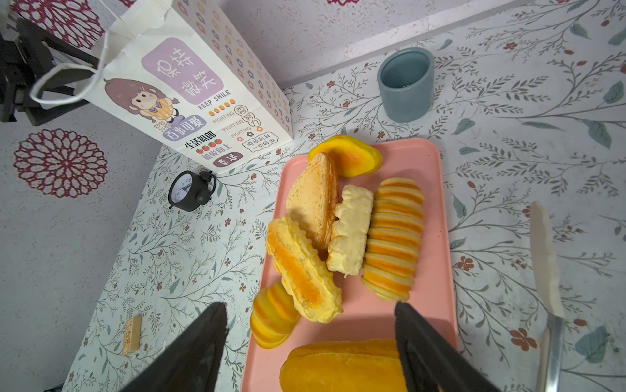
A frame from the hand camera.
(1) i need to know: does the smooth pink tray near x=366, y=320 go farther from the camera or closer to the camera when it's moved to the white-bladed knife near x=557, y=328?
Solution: closer
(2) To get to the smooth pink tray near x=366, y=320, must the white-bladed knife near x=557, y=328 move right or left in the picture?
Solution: left
